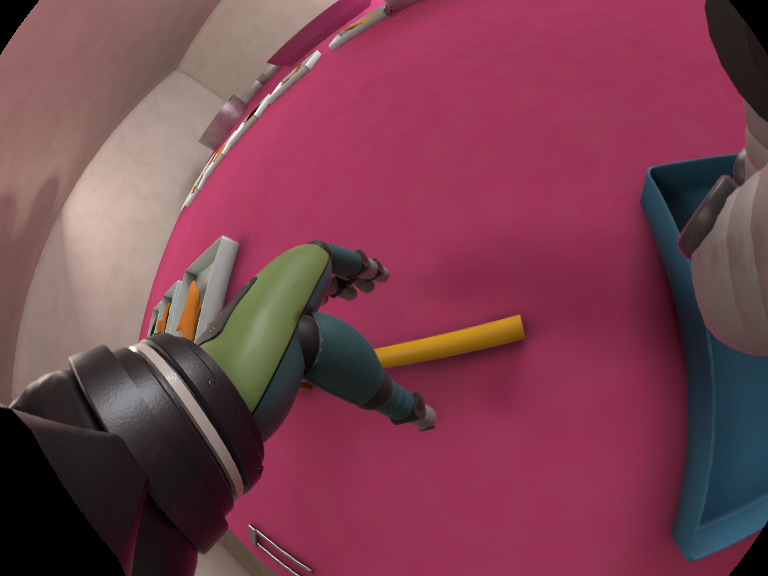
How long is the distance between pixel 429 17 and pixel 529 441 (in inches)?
40.79

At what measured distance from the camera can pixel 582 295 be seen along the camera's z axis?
15.7 cm

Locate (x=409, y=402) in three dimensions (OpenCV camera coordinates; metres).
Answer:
(0.014, 0.061, 0.135)

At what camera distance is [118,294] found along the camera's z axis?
241.7 cm

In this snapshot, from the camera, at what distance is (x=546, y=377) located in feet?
0.508

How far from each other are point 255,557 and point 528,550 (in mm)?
2277

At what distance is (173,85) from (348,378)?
6.393 meters

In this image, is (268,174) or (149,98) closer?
(268,174)

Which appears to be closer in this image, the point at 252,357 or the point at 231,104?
the point at 252,357

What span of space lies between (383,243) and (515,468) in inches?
9.61

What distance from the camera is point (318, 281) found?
0.377 ft

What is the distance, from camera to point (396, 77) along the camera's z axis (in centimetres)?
44.3

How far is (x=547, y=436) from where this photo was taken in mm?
139

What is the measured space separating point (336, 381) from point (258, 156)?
3.259ft

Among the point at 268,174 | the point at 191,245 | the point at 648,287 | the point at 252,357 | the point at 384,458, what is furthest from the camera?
the point at 191,245

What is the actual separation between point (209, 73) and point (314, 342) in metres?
6.423

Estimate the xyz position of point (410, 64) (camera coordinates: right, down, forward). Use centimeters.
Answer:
(5.6, -47.6, 43.7)

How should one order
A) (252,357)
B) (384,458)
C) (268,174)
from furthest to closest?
(268,174)
(384,458)
(252,357)

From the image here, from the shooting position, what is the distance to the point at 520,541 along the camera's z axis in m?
0.113

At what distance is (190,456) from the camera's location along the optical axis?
0.040m

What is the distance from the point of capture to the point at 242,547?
1196 mm

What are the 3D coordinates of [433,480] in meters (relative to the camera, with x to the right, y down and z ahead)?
(0.038, 0.149, 0.171)

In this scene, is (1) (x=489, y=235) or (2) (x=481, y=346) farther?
(1) (x=489, y=235)
